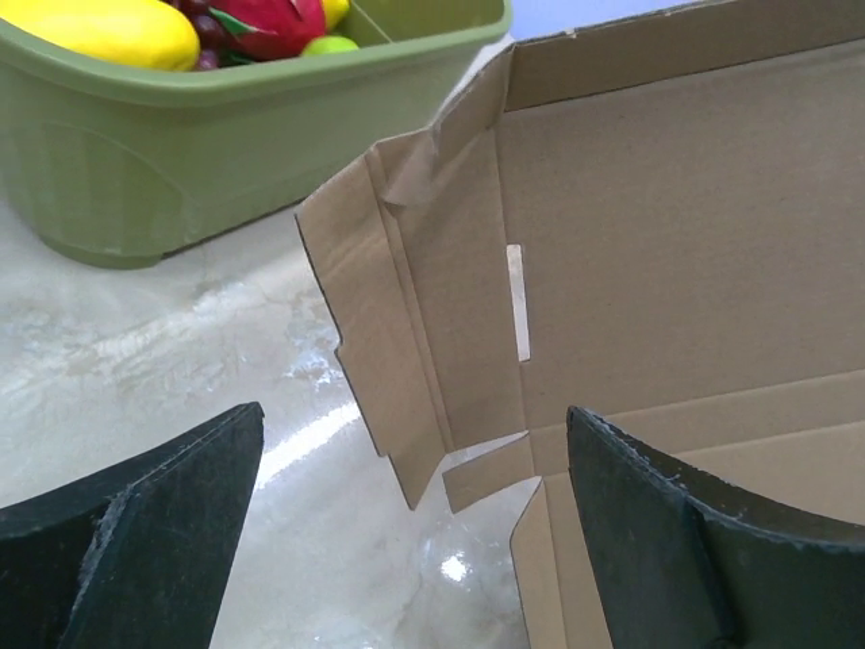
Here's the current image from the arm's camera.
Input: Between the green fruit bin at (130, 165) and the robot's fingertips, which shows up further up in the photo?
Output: the green fruit bin at (130, 165)
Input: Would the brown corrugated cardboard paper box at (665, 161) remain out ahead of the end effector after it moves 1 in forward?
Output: yep
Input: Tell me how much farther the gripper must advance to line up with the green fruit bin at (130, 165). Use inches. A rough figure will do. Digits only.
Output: 6
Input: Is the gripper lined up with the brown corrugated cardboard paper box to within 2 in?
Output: nope
